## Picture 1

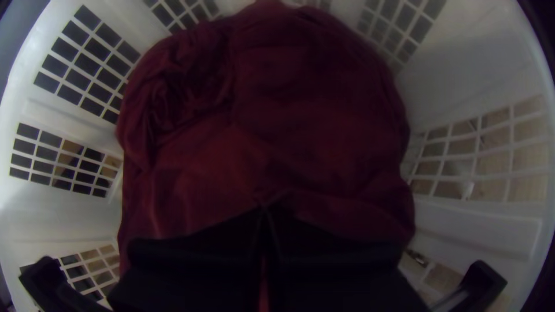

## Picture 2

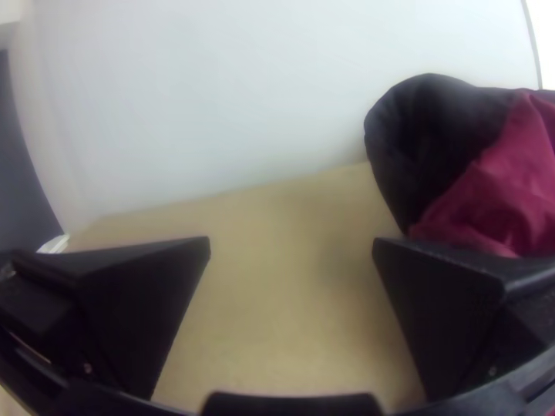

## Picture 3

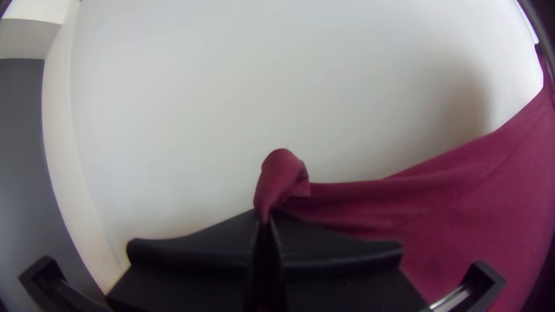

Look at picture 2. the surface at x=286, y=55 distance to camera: 22.3 in
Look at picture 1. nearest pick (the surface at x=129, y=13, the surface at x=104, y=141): The surface at x=129, y=13
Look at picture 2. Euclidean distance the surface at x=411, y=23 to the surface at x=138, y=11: 30.9 in
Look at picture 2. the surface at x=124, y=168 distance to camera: 34.9 in
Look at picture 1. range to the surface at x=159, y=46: 7.8 in
